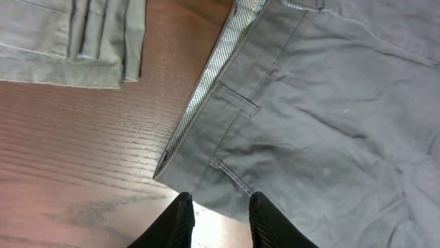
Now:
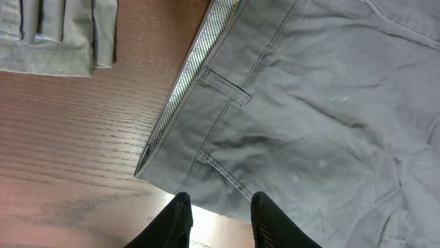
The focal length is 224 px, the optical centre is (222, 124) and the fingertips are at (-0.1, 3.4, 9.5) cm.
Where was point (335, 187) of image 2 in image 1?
[339, 195]
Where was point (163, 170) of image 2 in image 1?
[179, 174]
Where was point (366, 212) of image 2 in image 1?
[371, 221]
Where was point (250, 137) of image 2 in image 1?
[258, 145]
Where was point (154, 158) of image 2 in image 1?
[172, 162]
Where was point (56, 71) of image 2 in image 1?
[91, 84]
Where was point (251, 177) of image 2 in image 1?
[259, 182]
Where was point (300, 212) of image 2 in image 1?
[306, 217]
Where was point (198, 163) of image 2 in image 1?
[211, 168]
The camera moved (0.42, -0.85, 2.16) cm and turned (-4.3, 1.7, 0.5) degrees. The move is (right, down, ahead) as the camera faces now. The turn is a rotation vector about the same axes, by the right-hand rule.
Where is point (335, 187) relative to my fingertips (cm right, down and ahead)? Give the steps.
Same point in image 1: (339, 195)
Lens distortion: small
Corrected for the turn = (339, 195) rotated by (4.3, -1.7, -0.5) degrees = (329, 175)
Disparity in y = 175 - 187 = -12 px
Pixels from centre = 175 - 124 = 51 px
Depth = (focal length * move down - pixels from centre * move ahead) / disparity = (224 * (-0.85) - 51 * 2.16) / (-12) = (-190.4 - 110.16) / (-12) = -300.56 / (-12) = 25.0 cm
Right of the camera ≈ 12.8 cm
Down from the camera ≈ 7.1 cm
From the fingertips = (right, down, depth) - fingertips = (12.8, 7.1, 25.0) - (-0.1, 3.4, 9.5) = (12.9, 3.7, 15.5) cm
Is that point where the fingertips would close? no
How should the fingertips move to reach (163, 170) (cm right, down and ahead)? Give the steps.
Same point in image 1: (179, 174)
Lens distortion: small
Corrected for the turn = (179, 174) rotated by (4.3, -1.7, -0.5) degrees = (173, 157)
Disparity in y = 157 - 170 = -13 px
Pixels from centre = 157 - 124 = 33 px
Depth = (focal length * move down - pixels from centre * move ahead) / disparity = (224 * (-0.85) - 33 * 2.16) / (-13) = (-190.4 - 71.28) / (-13) = -261.68 / (-13) = 20.1 cm
Right of the camera = (x - centre x) * depth / focal length = (163 - 222) * 20.1 / 224 = -5.3 cm
Down from the camera = (y - centre y) * depth / focal length = (170 - 124) * 20.1 / 224 = 4.1 cm
From the fingertips = (right, down, depth) - fingertips = (-5.3, 4.1, 20.1) - (-0.1, 3.4, 9.5) = (-5.2, 0.7, 10.6) cm
Is that point where the fingertips would close? no
